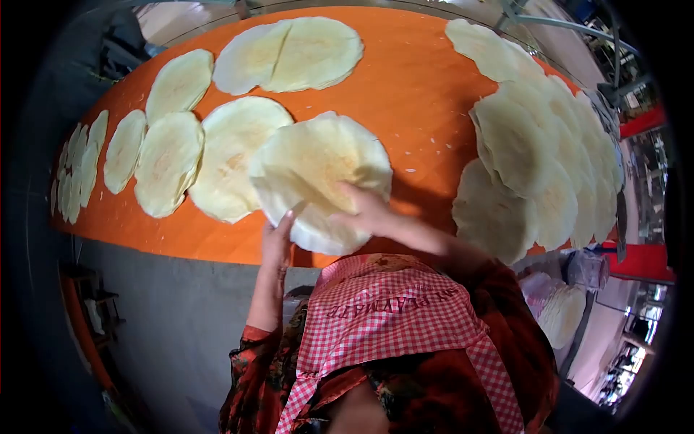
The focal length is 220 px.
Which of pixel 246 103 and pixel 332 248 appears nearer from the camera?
pixel 332 248

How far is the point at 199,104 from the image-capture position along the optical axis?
57.9 cm

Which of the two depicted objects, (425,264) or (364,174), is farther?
(364,174)

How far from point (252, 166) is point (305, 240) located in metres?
0.227

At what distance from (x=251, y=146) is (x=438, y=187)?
543 millimetres

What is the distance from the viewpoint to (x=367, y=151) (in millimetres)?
579

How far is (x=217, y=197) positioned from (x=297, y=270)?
2.853ft

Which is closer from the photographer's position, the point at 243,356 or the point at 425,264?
the point at 243,356

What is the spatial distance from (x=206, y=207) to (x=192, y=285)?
4.266ft

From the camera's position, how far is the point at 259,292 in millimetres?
394

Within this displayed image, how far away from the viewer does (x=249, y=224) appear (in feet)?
1.875

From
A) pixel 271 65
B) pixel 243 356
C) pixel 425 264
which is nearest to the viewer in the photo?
pixel 243 356

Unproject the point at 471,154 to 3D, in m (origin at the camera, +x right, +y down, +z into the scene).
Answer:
(0.408, -0.205, 0.604)

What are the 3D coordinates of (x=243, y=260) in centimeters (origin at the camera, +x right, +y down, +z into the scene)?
(-28.1, 11.6, 57.1)

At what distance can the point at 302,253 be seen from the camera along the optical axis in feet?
1.855

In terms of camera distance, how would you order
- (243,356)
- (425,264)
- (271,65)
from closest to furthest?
(243,356)
(425,264)
(271,65)

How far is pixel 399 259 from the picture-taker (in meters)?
0.442

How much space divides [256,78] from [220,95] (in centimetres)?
14.3

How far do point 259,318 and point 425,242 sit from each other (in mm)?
345

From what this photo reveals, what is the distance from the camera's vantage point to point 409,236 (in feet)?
1.241

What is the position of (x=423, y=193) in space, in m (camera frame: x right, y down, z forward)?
(0.224, -0.070, 0.590)

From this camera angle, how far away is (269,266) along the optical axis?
1.331 feet

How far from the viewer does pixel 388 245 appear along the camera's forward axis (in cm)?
56.6
